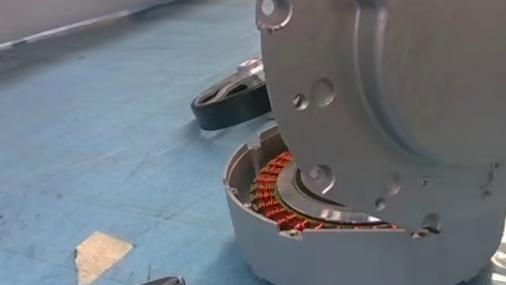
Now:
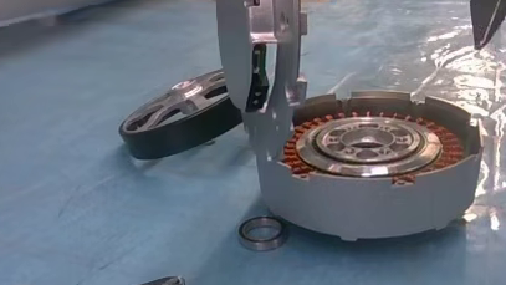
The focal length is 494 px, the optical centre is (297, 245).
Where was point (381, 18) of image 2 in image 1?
hidden
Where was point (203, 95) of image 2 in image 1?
[261, 70]
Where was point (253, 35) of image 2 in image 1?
moved
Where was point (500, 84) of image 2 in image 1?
out of view
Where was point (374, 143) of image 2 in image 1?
moved
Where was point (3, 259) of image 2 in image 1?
[84, 209]
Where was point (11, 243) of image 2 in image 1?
[91, 197]
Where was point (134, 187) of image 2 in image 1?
[198, 153]
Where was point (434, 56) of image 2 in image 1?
hidden
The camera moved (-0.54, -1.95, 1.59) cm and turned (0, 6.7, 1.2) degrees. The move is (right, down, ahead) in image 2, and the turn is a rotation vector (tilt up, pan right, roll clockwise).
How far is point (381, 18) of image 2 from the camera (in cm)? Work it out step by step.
Match in image 1: hidden, so can't triangulate
Depth ~ 53.9 cm
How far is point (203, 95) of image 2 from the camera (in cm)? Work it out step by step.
Match in image 1: (261, 70)
Lens distortion: small
Corrected for the turn = (261, 70) rotated by (0, -6.7, -1.2) degrees = (198, 69)
Parallax in y = 69 - 95 = -26 px
Pixels from centre = 69 - 245 = -176 px
Depth = (focal length * move down - pixels from centre * move ahead) / parallax = (494 * (-1.95) - (-176) * 1.59) / (-26) = (-963.3 - (-279.84)) / (-26) = -683.46 / (-26) = 26.3 cm
